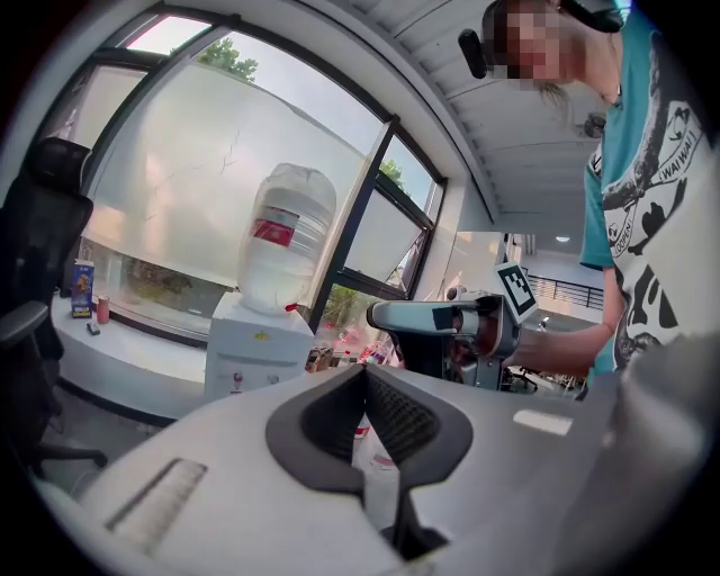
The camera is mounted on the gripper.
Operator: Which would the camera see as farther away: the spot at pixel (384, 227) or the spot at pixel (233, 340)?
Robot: the spot at pixel (384, 227)
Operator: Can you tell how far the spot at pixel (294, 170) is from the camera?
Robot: 16.0 inches
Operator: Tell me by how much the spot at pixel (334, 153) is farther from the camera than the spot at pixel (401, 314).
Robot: 33.6 inches
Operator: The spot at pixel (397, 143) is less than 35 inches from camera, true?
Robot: no
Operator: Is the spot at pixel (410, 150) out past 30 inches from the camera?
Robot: yes
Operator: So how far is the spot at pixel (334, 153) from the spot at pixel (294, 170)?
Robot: 33.3 inches
